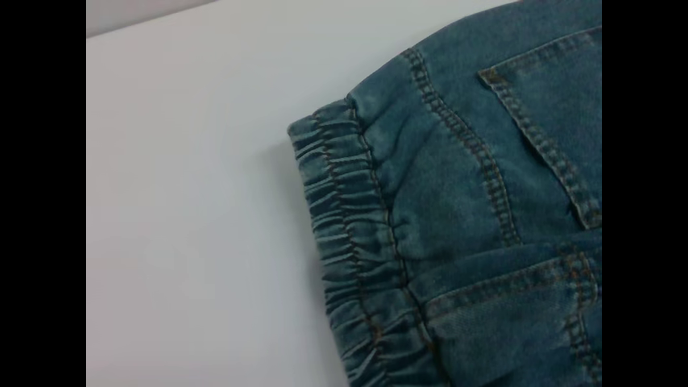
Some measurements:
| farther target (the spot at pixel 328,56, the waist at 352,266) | The spot at pixel 328,56. |
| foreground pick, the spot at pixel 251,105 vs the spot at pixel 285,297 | The spot at pixel 285,297. |
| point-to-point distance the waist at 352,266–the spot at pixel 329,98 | 4.7 inches. |
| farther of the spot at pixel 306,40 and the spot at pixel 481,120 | The spot at pixel 306,40. |
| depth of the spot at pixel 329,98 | 12.2 inches. |
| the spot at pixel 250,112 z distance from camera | 12.2 inches. |
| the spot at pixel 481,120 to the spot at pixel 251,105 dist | 5.5 inches. |
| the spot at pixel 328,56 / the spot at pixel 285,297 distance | 6.6 inches. |
